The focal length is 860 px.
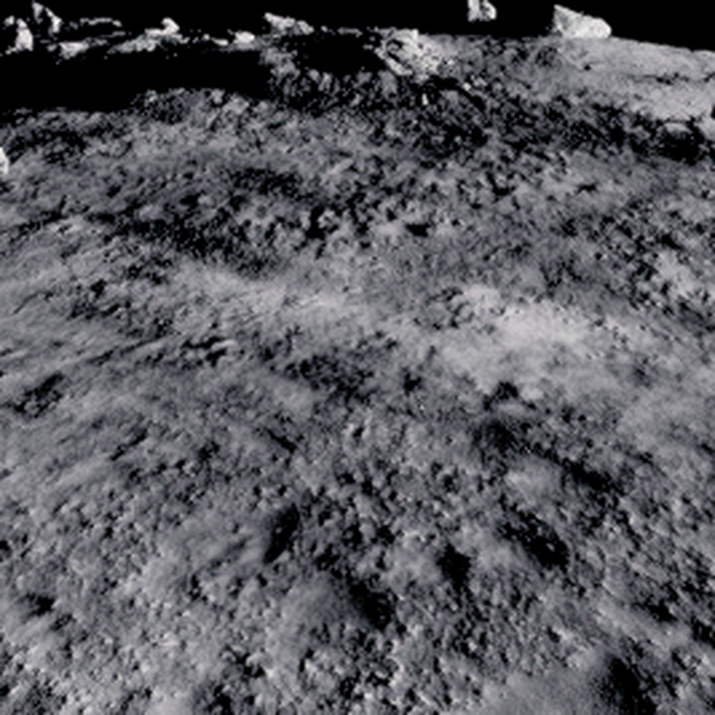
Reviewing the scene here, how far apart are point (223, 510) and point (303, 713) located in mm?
3687

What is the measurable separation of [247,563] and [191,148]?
108ft

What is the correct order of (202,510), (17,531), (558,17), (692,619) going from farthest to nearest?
(558,17)
(202,510)
(17,531)
(692,619)

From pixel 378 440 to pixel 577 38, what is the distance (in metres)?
62.0

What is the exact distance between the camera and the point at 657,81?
52117mm

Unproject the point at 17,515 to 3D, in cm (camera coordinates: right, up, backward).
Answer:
(-389, -183, -947)

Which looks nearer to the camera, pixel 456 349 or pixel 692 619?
pixel 692 619

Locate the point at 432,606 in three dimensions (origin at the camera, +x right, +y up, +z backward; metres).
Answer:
(0.71, -2.40, -7.96)

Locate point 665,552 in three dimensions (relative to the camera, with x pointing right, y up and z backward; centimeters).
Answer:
(329, -213, -910)

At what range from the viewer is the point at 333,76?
174 feet

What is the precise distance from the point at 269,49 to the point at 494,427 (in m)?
47.5

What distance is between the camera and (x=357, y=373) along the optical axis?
48.3 ft

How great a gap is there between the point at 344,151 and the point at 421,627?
32464 mm

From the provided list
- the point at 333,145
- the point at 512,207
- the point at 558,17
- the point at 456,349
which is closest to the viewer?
the point at 456,349

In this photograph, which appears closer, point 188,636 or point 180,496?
point 188,636

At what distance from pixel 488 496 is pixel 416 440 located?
1.86 metres

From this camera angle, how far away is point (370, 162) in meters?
35.9

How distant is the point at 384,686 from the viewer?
6.79 m

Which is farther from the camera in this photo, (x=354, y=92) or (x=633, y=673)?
(x=354, y=92)

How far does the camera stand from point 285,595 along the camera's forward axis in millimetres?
8075

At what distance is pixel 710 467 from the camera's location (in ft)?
37.2

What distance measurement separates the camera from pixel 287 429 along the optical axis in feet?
39.7

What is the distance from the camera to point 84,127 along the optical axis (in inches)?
1783
